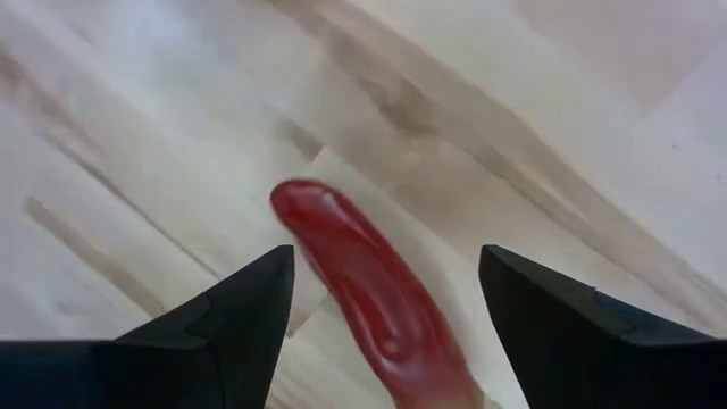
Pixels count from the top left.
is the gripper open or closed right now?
the gripper is open.
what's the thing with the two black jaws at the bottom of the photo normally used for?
gripping and picking things up
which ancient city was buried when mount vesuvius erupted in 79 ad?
pompeii was buried by that eruption, along with nearby herculaneum.
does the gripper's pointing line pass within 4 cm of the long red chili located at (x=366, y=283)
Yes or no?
yes
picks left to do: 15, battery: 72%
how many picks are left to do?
15 picks
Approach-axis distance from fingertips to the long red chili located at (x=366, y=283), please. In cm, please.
2.9 cm
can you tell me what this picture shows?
a long, shiny red object that looks like a chili pepper lies on a pale wooden surface between two black gripper fingers.
